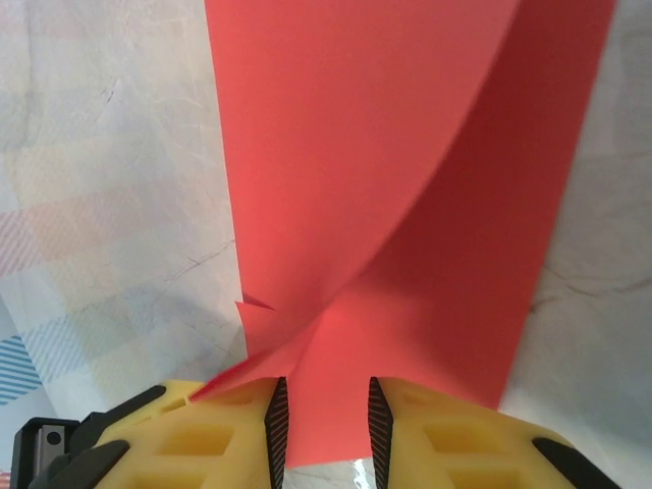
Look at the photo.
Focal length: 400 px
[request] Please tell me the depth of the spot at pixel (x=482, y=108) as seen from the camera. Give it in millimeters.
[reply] 77mm
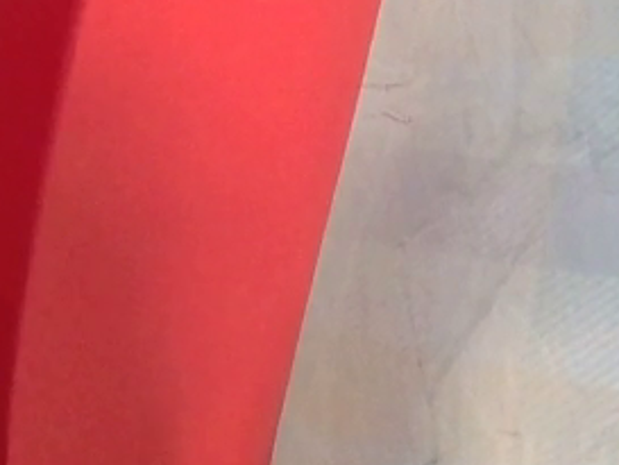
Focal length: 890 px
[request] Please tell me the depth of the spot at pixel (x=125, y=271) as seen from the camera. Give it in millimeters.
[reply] 82mm
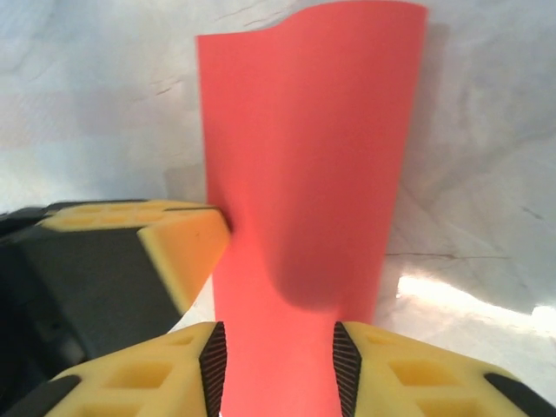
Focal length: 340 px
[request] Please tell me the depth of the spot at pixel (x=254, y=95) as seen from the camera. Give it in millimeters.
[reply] 119mm
